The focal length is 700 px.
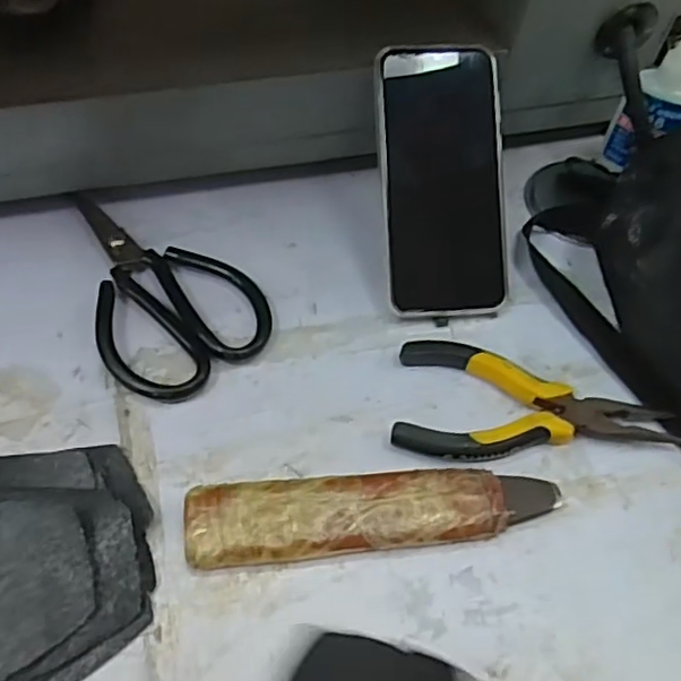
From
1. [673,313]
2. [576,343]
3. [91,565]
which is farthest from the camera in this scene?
[576,343]

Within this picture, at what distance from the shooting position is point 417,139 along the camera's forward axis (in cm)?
43.1

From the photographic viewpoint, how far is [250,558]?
336 mm

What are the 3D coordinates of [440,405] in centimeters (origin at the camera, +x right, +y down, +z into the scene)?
(5.8, 3.8, 40.7)

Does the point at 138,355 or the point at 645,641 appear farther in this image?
the point at 138,355

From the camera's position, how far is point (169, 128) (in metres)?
0.430

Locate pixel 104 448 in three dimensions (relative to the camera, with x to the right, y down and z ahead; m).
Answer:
(-0.127, 0.058, 0.374)

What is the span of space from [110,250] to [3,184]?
0.075 metres

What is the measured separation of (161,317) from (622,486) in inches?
11.05

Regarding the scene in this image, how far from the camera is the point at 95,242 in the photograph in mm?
442

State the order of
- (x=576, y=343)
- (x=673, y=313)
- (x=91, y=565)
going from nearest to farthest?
1. (x=91, y=565)
2. (x=673, y=313)
3. (x=576, y=343)

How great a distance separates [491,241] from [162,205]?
217 mm

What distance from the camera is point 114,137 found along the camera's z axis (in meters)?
0.424

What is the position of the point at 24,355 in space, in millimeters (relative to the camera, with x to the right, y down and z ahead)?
(-185, 9, 405)

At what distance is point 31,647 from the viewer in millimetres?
303

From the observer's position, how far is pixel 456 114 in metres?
0.432

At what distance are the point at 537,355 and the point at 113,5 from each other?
34.4 centimetres

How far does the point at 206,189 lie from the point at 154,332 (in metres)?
0.116

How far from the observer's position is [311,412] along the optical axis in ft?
1.304

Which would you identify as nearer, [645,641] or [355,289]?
[645,641]

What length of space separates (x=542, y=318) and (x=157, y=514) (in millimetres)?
258

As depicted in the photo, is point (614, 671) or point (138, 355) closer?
point (614, 671)

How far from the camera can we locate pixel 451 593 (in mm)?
347
